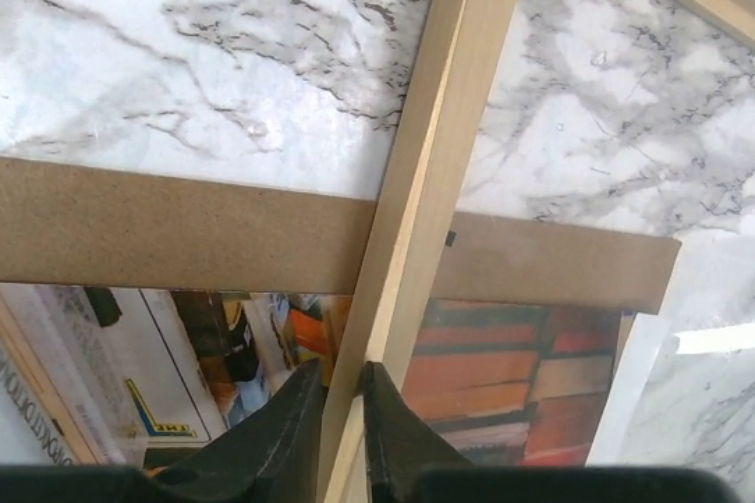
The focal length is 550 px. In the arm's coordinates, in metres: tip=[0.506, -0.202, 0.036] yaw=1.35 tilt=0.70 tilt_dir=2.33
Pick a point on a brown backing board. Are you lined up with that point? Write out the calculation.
Brown backing board: at (4, 220)
Going straight down, the gripper lands at: (331, 363)
Error right in the image ≈ -0.074 m
Error up in the image ≈ 0.045 m
Image right, in the arm's axes = (cos(yaw), sin(yaw)) = (cos(1.35), sin(1.35)) = (0.219, 0.976)
Image up, in the arm's axes = (-sin(yaw), cos(yaw)) = (-0.976, 0.219)
Move = error right · image right + error up · image up = -0.074 · (0.219, 0.976) + 0.045 · (-0.976, 0.219) = (-0.060, -0.062) m
Target = tip + move = (0.506, -0.202) + (-0.060, -0.062) = (0.446, -0.264) m
Distance to move = √((-0.060)² + (-0.062)²) = 0.086 m
Lined up (within 0.02 m)? 0.086 ≥ 0.02, so no
